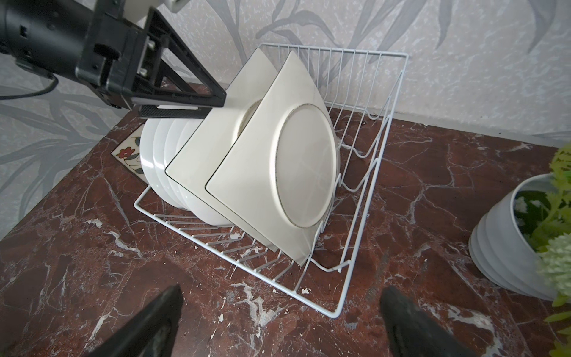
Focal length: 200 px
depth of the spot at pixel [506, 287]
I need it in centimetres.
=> 26.9 cm
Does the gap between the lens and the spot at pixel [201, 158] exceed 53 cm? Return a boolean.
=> false
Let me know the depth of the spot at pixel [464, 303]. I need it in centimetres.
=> 28.5 cm
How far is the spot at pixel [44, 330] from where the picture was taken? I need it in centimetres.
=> 36.3 cm
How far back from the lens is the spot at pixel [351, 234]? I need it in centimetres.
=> 35.5 cm
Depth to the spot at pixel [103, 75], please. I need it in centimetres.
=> 14.5 cm
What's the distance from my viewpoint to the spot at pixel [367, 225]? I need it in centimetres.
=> 35.9 cm
